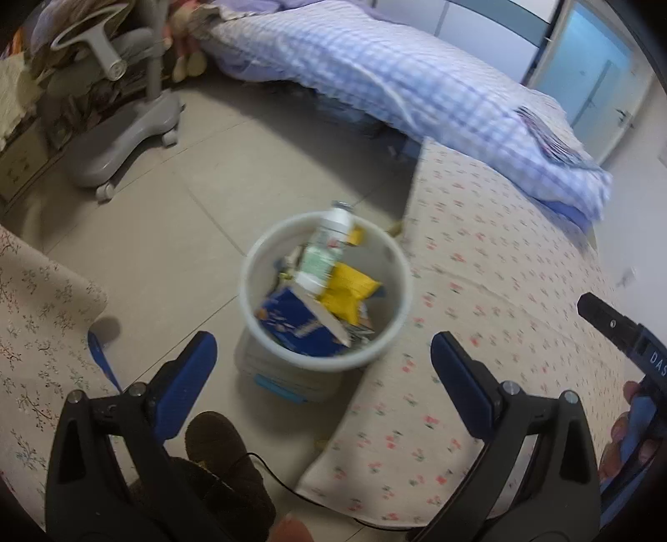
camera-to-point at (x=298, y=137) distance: 87.6 cm
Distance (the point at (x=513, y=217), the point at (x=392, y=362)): 35.6 cm
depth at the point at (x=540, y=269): 32.1 cm
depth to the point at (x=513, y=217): 36.8 cm
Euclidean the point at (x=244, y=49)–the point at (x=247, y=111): 28.9 cm
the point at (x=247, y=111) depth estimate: 93.7 cm
